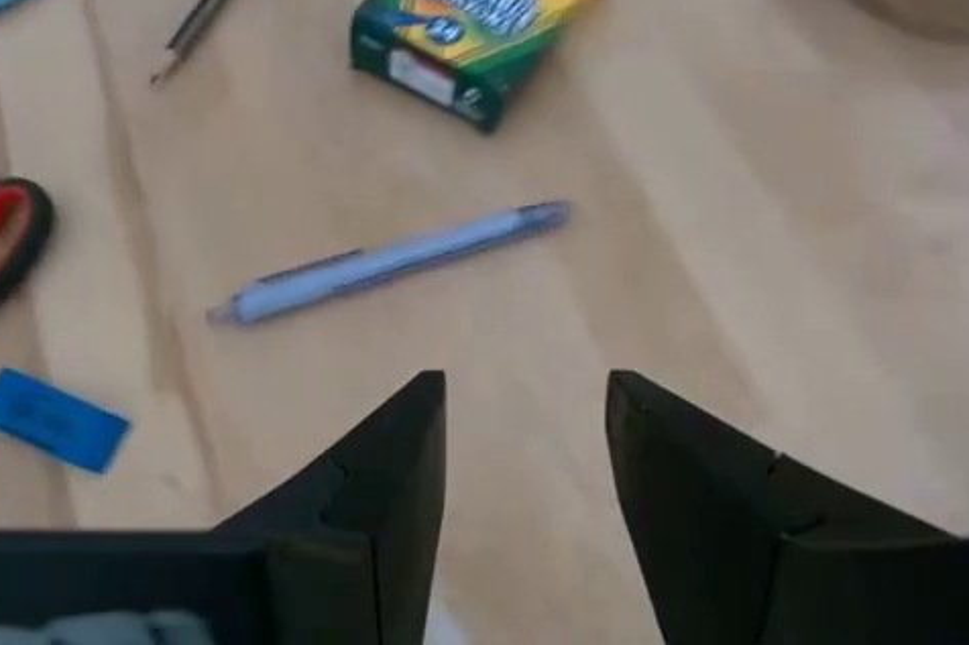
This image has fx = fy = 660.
### Follow the gripper's pointing line: does it get within 3 centimeters of the blue pen? Write 1 for yes and 0 for no.
0

### Could you tell me how far to the left or right the dark pencil is from the fingers?
Left: 13.3 centimeters

### Does the TCP fall short of the blue pen after 8.5 centimeters along its heading? Write 1 for yes and 0 for no.
1

### Estimate depth: the dark pencil.
28.9 centimeters

